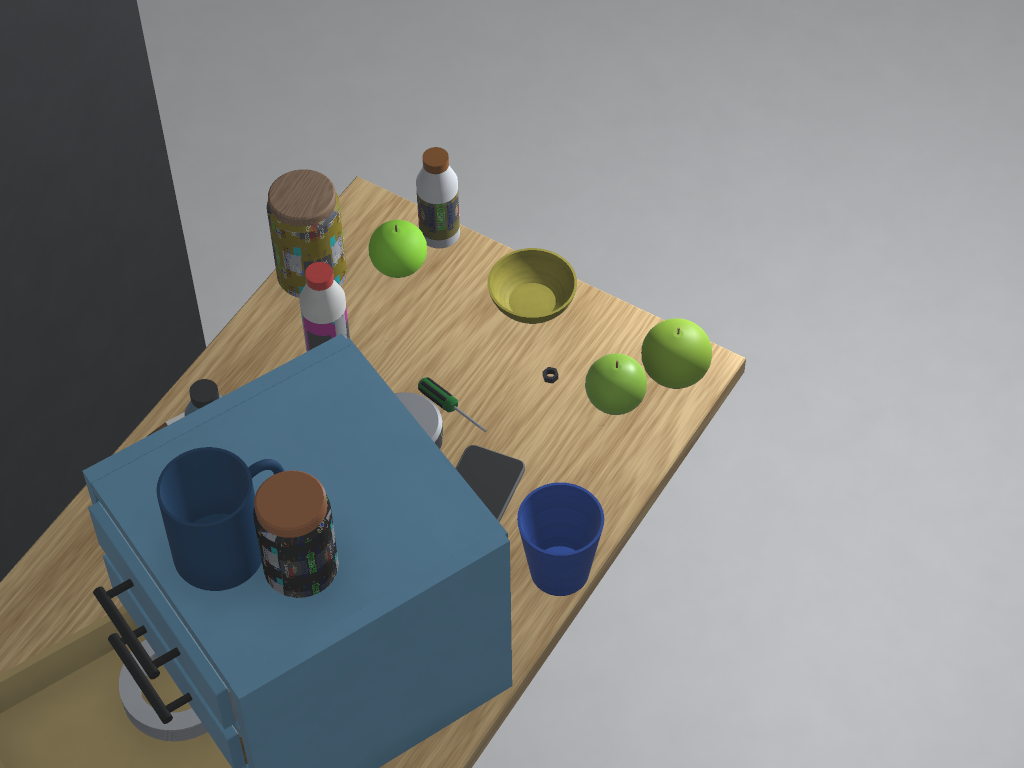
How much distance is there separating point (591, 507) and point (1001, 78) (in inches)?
74.73

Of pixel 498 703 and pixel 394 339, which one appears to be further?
pixel 394 339

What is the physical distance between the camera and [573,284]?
2.480 meters

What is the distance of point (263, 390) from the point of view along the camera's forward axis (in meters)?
2.092

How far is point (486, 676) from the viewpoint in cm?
215.8

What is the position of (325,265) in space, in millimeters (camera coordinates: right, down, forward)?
(-203, -129, 2356)

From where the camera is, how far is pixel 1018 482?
3320 mm

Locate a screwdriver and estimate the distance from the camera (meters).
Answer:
[442, 398], 2.404 meters

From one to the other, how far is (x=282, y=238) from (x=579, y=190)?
1.317 metres

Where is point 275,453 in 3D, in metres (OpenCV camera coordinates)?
(-0.224, 0.066, 2.048)

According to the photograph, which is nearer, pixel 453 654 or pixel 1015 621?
pixel 453 654

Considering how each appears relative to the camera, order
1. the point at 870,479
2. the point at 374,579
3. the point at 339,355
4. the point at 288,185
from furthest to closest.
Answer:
the point at 870,479
the point at 288,185
the point at 339,355
the point at 374,579

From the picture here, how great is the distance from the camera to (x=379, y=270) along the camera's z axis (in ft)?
8.232

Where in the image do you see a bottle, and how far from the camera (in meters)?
(438, 199), 2.486 meters

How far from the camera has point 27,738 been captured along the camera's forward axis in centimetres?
215.7

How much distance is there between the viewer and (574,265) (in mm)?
3583

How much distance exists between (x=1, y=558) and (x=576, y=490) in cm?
103.8

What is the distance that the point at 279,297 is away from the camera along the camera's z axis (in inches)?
99.01

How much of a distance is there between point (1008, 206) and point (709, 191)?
19.82 inches
